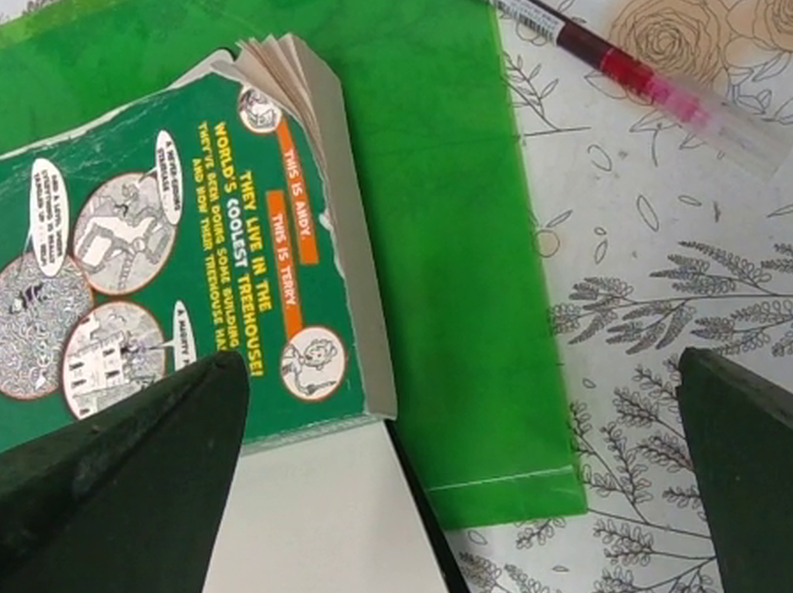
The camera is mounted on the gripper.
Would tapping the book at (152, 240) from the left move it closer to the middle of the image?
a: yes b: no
a
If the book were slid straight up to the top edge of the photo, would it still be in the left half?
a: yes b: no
a
